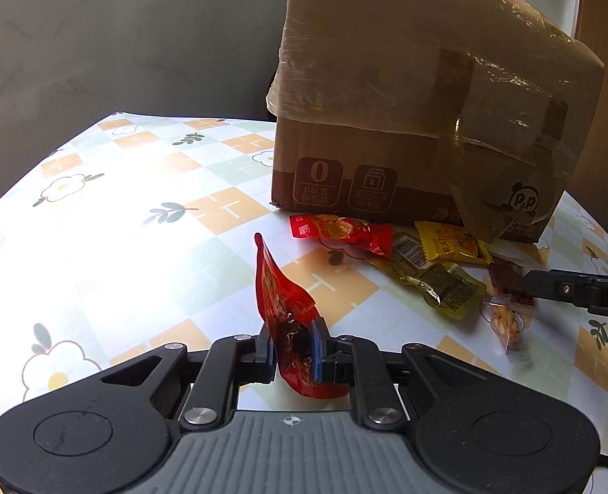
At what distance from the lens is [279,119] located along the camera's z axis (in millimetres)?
216

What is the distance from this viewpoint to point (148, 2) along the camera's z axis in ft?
2.40

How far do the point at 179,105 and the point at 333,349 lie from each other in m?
1.26

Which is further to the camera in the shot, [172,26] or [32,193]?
[172,26]

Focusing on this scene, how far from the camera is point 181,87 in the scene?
1059 mm

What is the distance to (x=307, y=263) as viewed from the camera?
225 millimetres

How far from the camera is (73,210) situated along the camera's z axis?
241 mm

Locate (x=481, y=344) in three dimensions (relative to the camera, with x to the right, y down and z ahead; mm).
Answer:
(121, 66, 182)

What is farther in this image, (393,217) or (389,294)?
(393,217)

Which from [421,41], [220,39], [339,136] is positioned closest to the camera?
[421,41]

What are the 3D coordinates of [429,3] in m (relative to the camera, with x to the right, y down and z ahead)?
(0.085, -0.161, 0.149)

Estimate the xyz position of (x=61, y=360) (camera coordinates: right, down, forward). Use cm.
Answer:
(-13.9, 6.6, 13.3)

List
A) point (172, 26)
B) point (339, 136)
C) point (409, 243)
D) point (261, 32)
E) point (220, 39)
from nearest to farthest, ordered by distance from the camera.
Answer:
point (339, 136) → point (409, 243) → point (172, 26) → point (220, 39) → point (261, 32)

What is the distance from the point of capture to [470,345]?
0.595 ft

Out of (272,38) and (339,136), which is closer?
(339,136)

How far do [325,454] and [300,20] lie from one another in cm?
22.1

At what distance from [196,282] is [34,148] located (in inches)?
38.50

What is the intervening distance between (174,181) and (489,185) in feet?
0.98

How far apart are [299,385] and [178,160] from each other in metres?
0.29

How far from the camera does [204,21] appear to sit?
0.96m

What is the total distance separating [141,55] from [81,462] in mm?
1195

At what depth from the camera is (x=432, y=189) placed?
24.8 cm

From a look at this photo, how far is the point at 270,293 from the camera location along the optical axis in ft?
0.42
